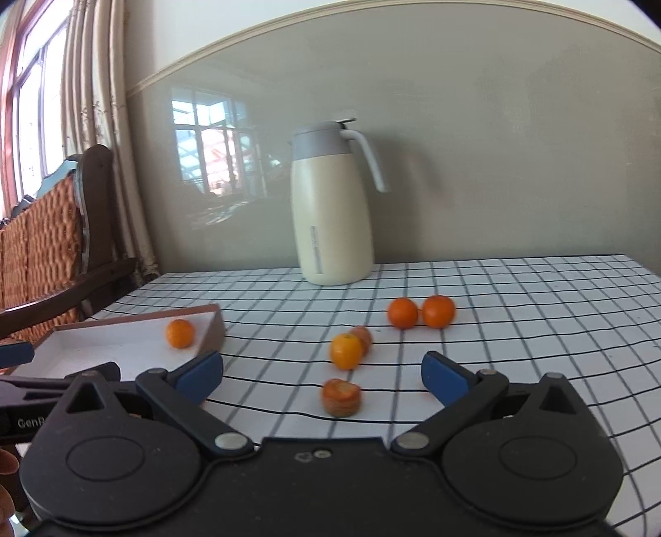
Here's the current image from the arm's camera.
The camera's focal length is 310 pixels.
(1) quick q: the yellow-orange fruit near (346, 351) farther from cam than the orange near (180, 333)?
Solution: Nope.
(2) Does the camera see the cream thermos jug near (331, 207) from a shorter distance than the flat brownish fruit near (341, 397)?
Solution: Nope.
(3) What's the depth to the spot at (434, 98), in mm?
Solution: 495 millimeters.
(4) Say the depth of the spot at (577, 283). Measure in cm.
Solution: 38.1 centimeters.
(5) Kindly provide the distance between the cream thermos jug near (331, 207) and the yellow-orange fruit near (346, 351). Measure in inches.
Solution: 10.5 inches.
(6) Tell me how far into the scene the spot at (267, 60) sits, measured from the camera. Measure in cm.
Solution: 54.6 centimeters.
